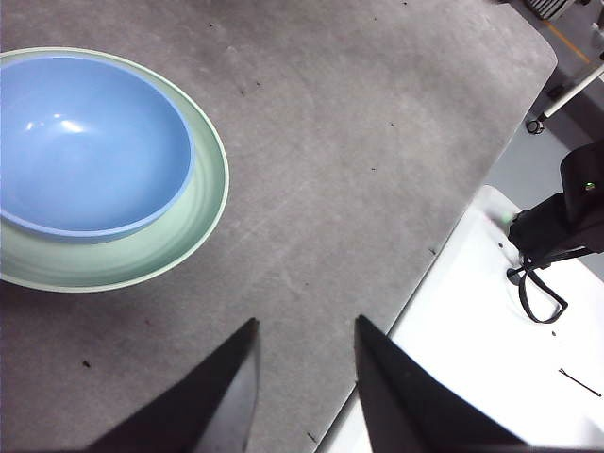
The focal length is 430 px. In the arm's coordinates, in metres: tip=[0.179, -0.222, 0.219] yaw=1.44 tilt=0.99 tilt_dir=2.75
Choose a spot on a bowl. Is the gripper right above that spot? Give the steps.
Bowl: at (86, 142)
Spot straight below the gripper: (200, 430)
Offset right in the picture ~ -0.111 m
Offset up in the picture ~ 0.173 m
Picture right, in the arm's axes = (cos(yaw), sin(yaw)) = (cos(1.44), sin(1.44)) = (0.130, 0.991)
Picture up, in the arm's axes = (-sin(yaw), cos(yaw)) = (-0.991, 0.130)
Move = offset right * picture right + offset up * picture up = -0.111 * (0.130, 0.991) + 0.173 * (-0.991, 0.130) = (-0.186, -0.088) m
Target = tip + move = (0.179, -0.222) + (-0.186, -0.088) = (-0.007, -0.310) m
Length of the move = sqrt((-0.186)**2 + (-0.088)**2) = 0.206 m
Lined up (within 0.02 m)? 0.206 >= 0.02, so no
